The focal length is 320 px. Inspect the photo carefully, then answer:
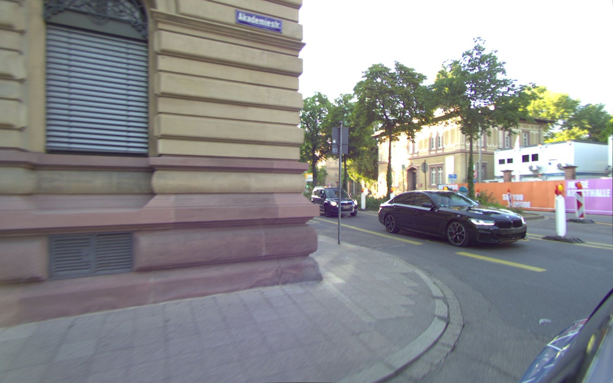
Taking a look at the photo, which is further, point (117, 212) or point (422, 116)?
point (422, 116)

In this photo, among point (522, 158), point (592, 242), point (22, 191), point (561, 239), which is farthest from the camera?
point (522, 158)

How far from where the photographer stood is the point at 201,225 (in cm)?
436

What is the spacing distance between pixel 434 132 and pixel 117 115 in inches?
1663

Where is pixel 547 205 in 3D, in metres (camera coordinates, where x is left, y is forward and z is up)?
(-16.28, 21.08, -1.11)

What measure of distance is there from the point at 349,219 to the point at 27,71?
13.3 meters

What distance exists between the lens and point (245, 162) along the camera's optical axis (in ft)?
15.0

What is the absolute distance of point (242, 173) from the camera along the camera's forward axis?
4614 mm

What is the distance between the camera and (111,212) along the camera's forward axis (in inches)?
148

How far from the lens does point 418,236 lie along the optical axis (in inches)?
390

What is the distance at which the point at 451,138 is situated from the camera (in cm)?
3811

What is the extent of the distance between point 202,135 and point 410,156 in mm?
42352

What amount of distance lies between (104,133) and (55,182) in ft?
2.72

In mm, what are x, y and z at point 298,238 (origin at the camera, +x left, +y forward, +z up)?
(111, 8439, -1291)

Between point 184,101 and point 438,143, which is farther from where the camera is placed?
point 438,143

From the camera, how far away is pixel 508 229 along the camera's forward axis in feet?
25.2

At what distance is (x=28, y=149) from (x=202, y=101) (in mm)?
2044

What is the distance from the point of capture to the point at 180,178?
424cm

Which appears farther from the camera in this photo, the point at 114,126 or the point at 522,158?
the point at 522,158

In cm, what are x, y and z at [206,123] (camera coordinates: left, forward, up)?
(134, 440, 87)

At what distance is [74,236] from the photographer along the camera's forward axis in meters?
3.73

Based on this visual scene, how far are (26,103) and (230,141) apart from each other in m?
2.40

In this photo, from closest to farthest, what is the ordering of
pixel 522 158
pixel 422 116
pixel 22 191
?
pixel 22 191, pixel 422 116, pixel 522 158
